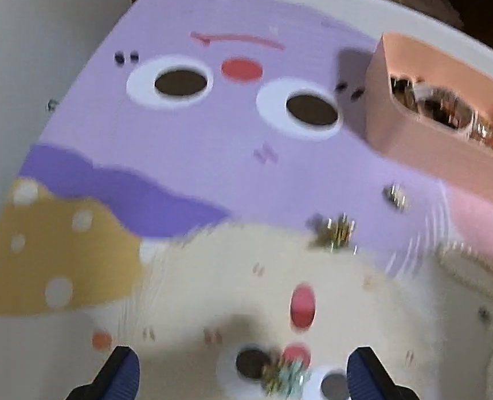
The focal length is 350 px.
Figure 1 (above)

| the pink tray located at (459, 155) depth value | 0.218 meters. |
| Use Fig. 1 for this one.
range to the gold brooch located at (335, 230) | 0.189 meters. |
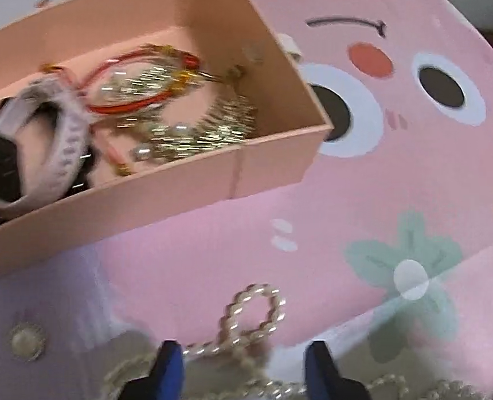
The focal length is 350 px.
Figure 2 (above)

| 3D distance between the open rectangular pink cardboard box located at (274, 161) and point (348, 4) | 0.191 meters. |
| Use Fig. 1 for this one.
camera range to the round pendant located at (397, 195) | 0.223 meters. |
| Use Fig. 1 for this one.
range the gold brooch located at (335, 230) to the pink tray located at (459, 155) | 0.118 meters. |
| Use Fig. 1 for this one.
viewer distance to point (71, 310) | 0.160 meters. |
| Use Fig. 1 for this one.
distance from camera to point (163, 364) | 0.152 meters. |
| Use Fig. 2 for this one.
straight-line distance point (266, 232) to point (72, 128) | 0.098 meters. |
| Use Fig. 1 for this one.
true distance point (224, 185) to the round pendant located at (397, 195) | 0.115 meters. |
